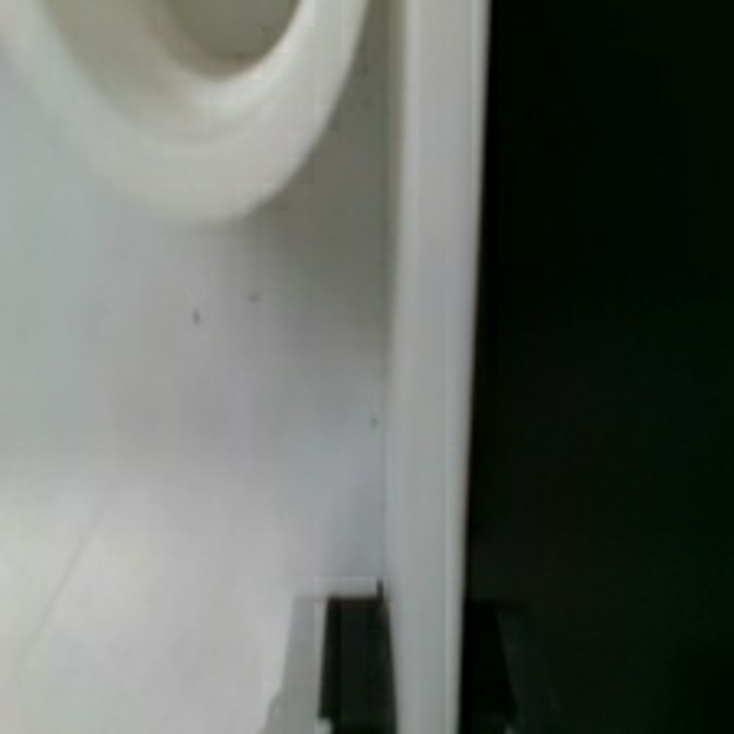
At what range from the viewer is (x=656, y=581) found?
0.10 metres

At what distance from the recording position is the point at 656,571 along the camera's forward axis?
10.2 cm

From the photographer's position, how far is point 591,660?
0.346ft

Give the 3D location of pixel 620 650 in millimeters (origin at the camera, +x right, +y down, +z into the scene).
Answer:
(51, 33, 106)

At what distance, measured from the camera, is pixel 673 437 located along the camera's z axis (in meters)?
0.10

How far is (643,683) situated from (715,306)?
0.152 feet

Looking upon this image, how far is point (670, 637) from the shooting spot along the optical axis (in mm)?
106

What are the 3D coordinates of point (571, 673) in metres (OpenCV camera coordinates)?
(0.041, 0.036, 0.106)

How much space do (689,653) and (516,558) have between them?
0.134ft

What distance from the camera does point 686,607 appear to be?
0.343ft

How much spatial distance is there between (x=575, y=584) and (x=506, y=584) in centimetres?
1.4

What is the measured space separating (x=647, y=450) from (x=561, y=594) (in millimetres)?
22

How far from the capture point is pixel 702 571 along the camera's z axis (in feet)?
0.34

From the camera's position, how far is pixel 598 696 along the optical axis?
10.8cm

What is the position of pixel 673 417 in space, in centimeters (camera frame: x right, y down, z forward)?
(5.5, 0.6, 9.5)

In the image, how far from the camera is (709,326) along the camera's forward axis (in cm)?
9.2
